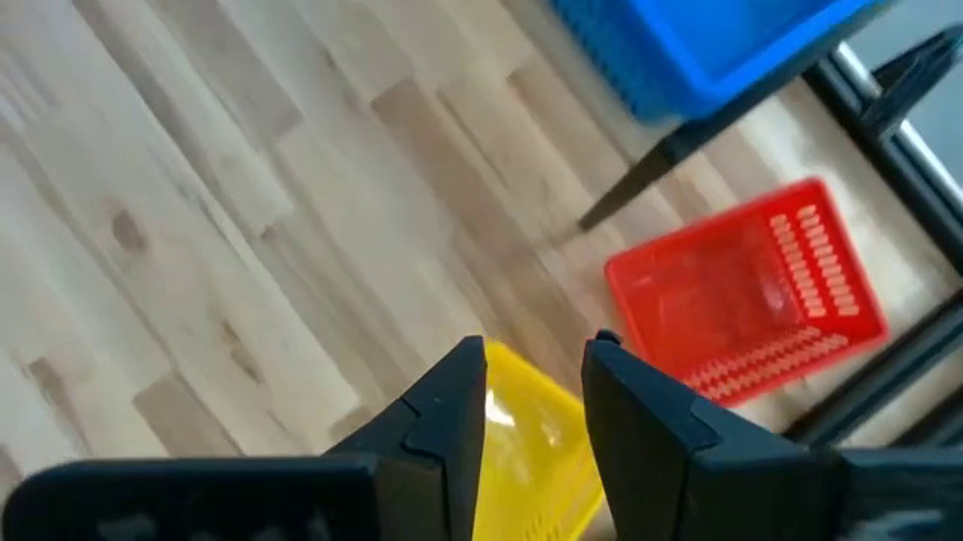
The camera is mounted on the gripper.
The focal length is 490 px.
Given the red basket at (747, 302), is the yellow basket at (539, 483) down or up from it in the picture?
down
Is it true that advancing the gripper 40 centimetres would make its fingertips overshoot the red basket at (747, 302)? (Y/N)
Y
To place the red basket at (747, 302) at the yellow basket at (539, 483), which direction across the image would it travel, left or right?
left
